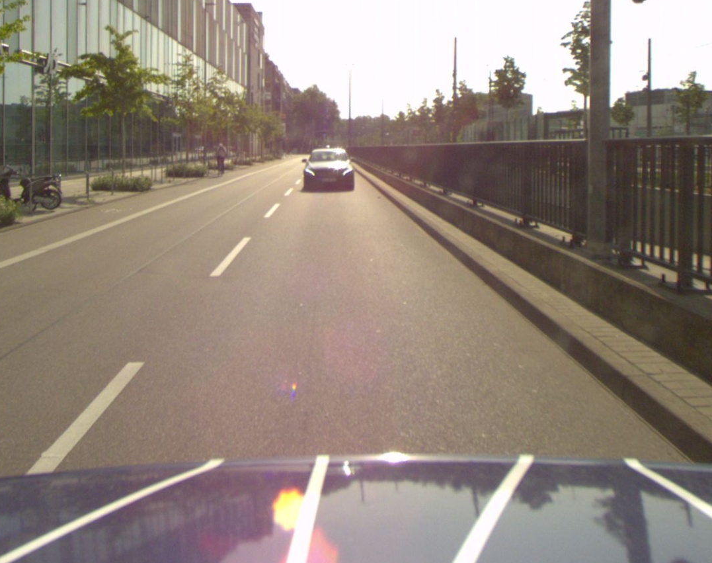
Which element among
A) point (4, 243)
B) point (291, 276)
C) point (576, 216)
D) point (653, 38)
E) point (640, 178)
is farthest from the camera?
point (653, 38)

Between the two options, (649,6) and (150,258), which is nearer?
(649,6)

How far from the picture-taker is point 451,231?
405 inches

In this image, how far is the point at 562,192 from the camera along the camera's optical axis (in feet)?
19.5

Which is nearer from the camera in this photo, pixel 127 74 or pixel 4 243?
pixel 4 243

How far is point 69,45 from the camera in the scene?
23.5 m

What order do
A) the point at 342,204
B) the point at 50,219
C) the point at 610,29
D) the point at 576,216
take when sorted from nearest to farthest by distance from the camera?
the point at 610,29, the point at 576,216, the point at 50,219, the point at 342,204

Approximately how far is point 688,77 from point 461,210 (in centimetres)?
3984

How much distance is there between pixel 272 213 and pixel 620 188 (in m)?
11.0

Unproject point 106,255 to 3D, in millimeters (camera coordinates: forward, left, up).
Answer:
(9647, 4042, 438)

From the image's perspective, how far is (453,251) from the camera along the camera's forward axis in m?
8.59

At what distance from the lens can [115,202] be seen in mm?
17840

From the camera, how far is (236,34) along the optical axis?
63943mm

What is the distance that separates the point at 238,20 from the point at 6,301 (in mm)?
66597

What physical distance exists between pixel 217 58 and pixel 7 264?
5050cm

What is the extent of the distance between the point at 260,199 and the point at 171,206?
2.88 m

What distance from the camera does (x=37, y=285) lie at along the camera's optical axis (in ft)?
25.3

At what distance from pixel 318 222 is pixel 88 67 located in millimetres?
13861

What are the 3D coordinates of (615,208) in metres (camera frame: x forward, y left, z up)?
(4.82, -2.03, 0.60)

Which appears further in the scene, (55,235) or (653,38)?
(653,38)

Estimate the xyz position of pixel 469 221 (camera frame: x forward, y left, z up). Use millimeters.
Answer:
(8961, -1663, 902)

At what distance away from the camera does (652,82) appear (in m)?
45.6

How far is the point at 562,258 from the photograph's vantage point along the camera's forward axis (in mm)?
6050
